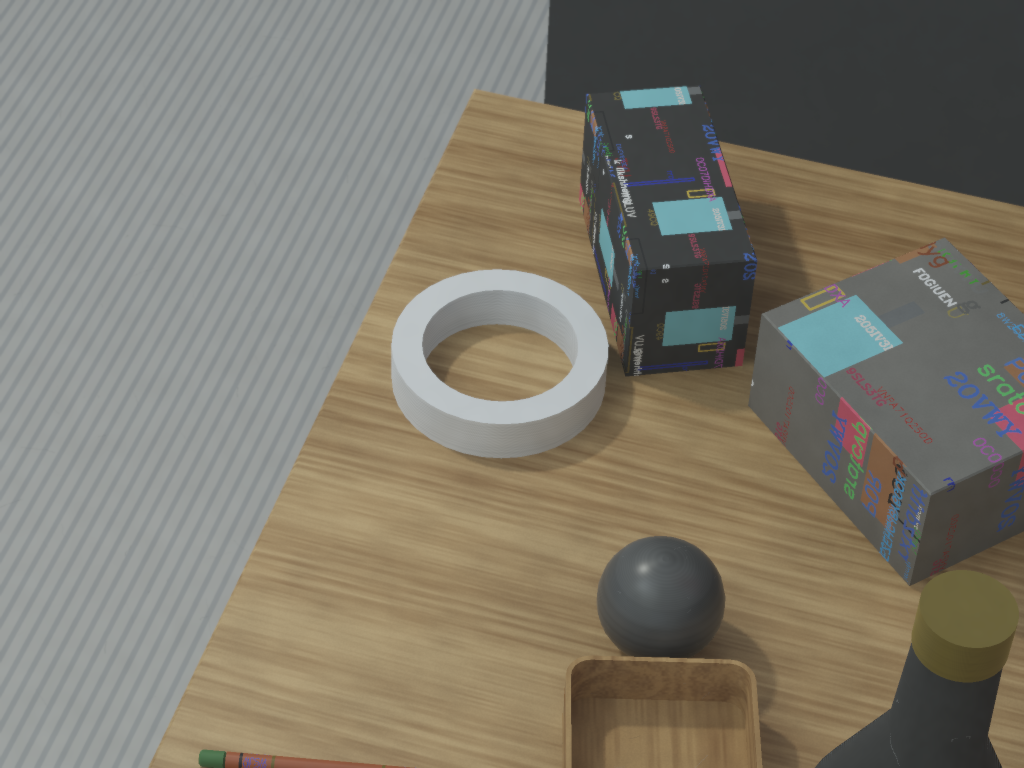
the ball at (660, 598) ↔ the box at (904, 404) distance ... 0.156 m
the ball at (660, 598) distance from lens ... 1.073 m
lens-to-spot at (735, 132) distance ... 1.621 m
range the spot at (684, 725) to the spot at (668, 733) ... 0.008 m
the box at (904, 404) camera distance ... 1.138 m
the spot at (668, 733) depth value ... 1.083 m
